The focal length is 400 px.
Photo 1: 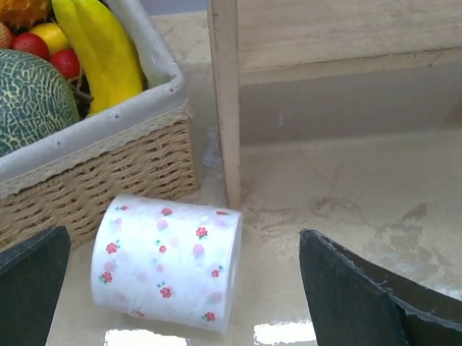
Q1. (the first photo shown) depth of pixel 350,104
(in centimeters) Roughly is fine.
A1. 52 cm

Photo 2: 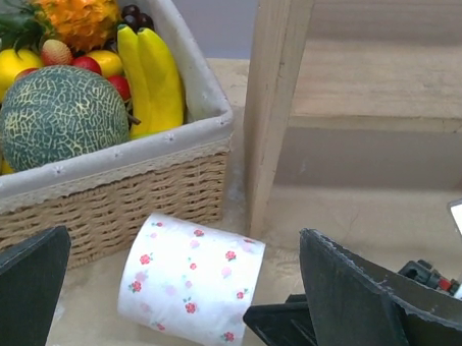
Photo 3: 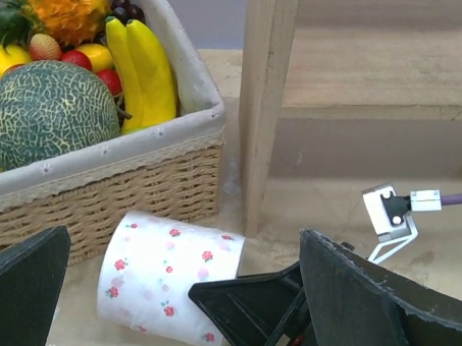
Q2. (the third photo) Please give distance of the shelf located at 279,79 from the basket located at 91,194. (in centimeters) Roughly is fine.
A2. 20 cm

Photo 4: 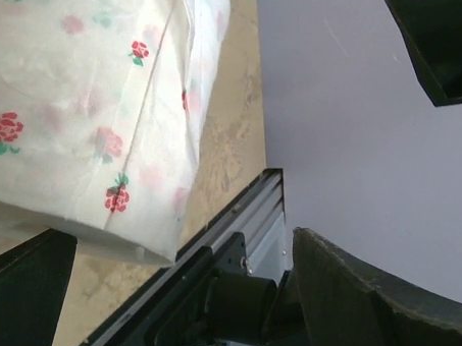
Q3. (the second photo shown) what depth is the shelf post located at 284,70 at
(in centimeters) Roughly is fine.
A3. 27 cm

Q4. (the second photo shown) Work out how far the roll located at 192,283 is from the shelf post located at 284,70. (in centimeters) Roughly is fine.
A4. 19 cm

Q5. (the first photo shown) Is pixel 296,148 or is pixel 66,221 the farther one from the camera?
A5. pixel 296,148

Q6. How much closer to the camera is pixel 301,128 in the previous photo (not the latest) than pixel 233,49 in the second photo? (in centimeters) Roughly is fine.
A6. 12 cm

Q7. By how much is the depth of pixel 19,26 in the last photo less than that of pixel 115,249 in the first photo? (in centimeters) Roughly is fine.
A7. 21 cm

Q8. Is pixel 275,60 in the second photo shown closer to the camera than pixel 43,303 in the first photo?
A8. no

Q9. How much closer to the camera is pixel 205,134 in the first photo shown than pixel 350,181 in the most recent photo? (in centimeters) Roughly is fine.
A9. 10 cm

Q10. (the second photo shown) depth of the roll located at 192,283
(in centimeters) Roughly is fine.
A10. 34 cm

